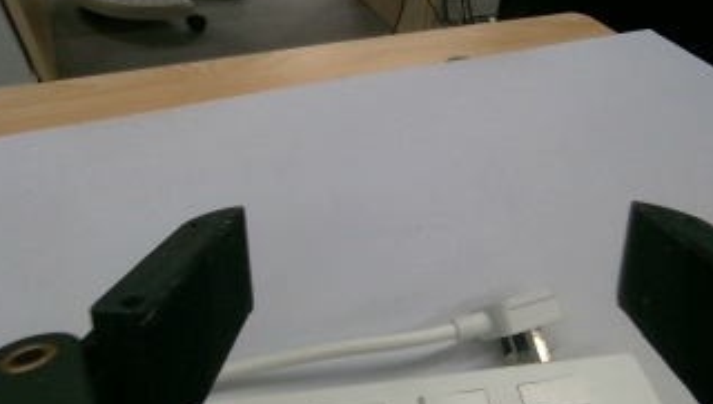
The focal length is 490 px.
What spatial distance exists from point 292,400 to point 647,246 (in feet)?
0.49

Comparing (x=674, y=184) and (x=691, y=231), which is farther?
(x=674, y=184)

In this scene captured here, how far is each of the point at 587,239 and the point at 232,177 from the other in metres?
0.23

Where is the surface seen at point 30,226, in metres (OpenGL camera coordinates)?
(-0.182, -0.014, -0.280)

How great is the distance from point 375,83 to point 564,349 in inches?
10.28

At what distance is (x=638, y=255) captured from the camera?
9.6 centimetres

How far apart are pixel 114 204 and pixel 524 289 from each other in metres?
0.24

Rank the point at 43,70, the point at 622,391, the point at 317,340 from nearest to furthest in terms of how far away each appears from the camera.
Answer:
the point at 622,391 < the point at 317,340 < the point at 43,70

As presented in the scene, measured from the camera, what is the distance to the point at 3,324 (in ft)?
0.78

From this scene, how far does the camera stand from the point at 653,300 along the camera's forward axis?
0.297 ft

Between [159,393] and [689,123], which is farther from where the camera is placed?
[689,123]

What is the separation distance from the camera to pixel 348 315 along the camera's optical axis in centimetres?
25.1

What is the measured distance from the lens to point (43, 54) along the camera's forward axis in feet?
4.35

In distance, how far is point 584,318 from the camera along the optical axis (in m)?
0.26

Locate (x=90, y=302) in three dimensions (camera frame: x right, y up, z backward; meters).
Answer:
(-0.132, -0.050, -0.248)

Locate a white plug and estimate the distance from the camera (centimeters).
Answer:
(520, 313), 21.9 centimeters

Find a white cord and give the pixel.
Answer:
(359,344)

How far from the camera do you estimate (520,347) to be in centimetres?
22.4

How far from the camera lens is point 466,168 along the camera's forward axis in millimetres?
342
